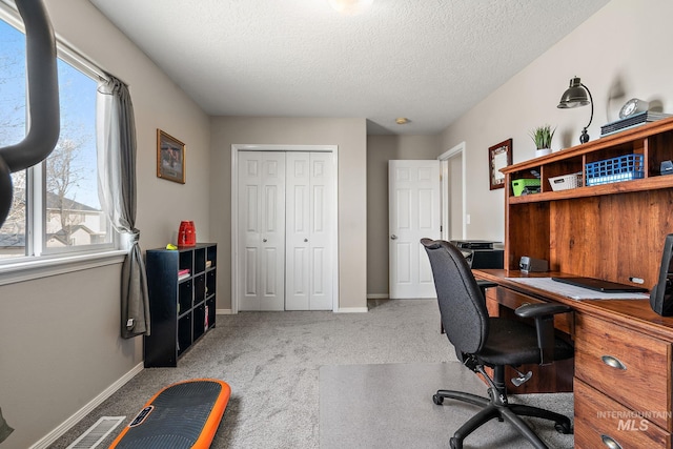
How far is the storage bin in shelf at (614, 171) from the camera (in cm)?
151.8
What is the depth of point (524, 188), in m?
2.219
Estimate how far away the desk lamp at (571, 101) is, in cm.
188.2
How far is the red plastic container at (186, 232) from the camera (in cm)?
297.5
